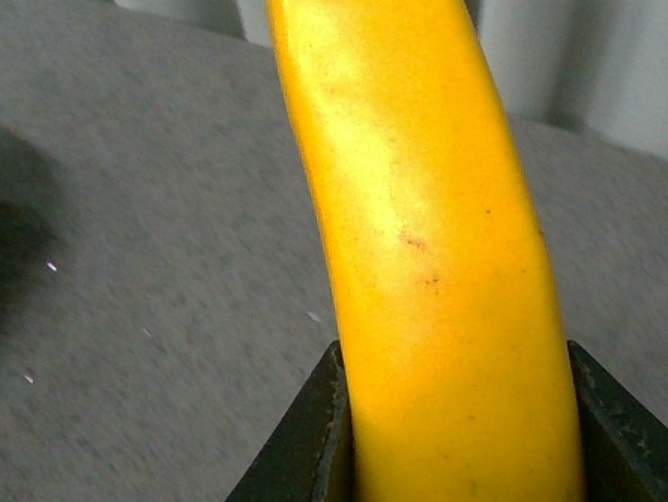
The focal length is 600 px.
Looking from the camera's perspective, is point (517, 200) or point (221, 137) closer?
point (517, 200)

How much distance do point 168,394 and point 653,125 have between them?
1.095ft

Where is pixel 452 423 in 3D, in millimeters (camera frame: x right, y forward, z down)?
(15, 73, 21)

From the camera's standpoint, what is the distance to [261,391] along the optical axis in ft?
1.01

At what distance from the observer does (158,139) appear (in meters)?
0.43

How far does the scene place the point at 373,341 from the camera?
7.8cm

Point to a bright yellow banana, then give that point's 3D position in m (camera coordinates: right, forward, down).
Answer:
(415, 244), at (0.011, 0.077, -0.001)

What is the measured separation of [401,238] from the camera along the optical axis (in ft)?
0.25

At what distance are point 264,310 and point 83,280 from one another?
0.11m

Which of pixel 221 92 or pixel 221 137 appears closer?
pixel 221 137

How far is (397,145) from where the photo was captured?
0.08 meters

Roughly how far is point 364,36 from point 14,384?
12.40 inches

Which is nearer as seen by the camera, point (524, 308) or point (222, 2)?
point (524, 308)

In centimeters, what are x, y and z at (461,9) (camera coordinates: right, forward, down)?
(2.0, 8.8, -3.7)

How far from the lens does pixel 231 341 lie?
32.9 centimetres

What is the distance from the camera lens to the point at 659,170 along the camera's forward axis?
1.197ft

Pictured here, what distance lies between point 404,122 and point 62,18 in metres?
0.56

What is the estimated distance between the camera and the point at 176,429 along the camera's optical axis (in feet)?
0.99
